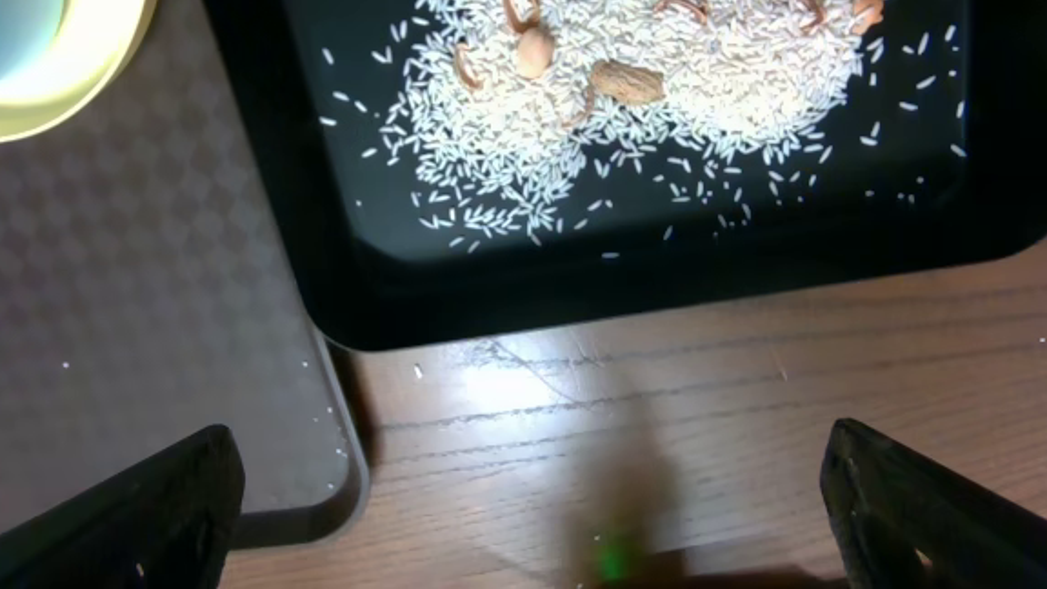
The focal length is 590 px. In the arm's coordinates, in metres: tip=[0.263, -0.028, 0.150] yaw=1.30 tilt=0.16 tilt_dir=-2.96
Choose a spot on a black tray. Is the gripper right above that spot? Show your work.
Black tray: at (398, 291)
Going straight down, the gripper lands at: (548, 233)
Offset right in the image ≈ -0.066 m
Offset up in the image ≈ -0.029 m
Image right, in the arm's axes = (cos(yaw), sin(yaw)) = (cos(1.30), sin(1.30)) = (0.267, 0.964)
Image up, in the arm's axes = (-sin(yaw), cos(yaw)) = (-0.964, 0.267)
Move = offset right * image right + offset up * image up = -0.066 * (0.267, 0.964) + (-0.029) * (-0.964, 0.267) = (0.010, -0.071) m
Target = tip + move = (0.263, -0.028) + (0.010, -0.071) = (0.273, -0.099) m
Length of the move = sqrt(0.010^2 + (-0.071)^2) = 0.072 m
Lined up (within 0.02 m)? 0.072 >= 0.02, so no
